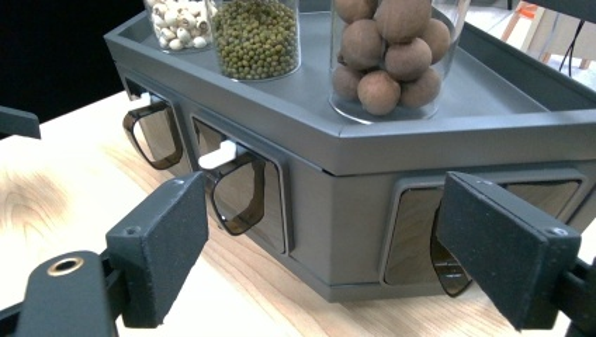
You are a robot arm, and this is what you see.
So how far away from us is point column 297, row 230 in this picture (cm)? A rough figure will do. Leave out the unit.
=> 18
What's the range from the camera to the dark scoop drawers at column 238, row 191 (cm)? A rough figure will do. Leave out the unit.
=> 19
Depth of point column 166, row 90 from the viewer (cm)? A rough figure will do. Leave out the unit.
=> 23
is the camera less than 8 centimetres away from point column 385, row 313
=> no
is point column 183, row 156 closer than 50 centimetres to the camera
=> yes
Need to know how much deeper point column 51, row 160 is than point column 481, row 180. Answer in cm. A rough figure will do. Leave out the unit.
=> 28
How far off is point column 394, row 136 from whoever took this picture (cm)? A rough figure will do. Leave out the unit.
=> 12
